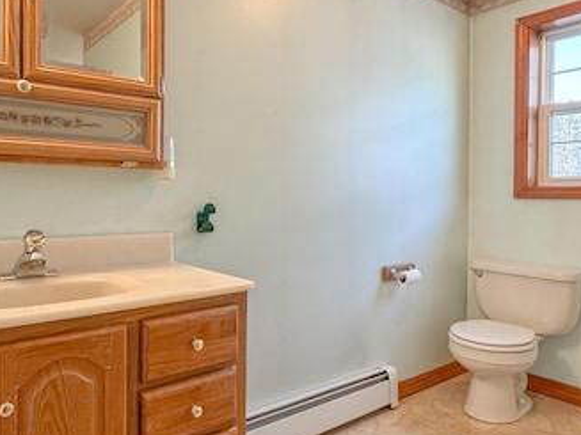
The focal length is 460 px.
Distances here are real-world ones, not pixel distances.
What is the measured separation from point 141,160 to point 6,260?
51 cm

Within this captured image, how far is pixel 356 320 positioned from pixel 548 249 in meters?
1.19

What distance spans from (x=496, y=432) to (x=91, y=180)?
2.11m

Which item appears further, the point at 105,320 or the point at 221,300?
the point at 221,300

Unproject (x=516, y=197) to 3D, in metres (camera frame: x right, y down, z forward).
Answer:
(1.28, -0.12, 2.78)

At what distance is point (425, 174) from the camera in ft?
8.79

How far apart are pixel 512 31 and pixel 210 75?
6.43ft

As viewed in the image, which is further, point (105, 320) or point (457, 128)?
point (457, 128)

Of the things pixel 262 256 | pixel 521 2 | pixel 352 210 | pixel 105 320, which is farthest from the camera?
pixel 521 2

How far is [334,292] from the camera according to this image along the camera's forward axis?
2.23 meters

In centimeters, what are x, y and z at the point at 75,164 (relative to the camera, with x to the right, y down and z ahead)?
(-70, -17, 141)

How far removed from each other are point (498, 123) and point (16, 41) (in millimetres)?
2575

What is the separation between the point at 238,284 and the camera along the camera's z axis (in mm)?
1297

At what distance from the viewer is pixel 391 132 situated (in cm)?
248

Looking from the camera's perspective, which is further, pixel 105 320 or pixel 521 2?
pixel 521 2

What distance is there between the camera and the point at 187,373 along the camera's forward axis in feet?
3.92

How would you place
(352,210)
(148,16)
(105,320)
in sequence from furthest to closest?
(352,210) → (148,16) → (105,320)

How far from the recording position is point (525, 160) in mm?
2741

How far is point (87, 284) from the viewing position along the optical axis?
4.35 ft

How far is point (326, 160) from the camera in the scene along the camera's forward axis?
7.11 feet

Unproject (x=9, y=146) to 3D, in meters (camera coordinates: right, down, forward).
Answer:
(-0.81, -0.21, 1.23)

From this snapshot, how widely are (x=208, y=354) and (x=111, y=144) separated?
0.73 m

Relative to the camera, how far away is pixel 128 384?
3.57ft
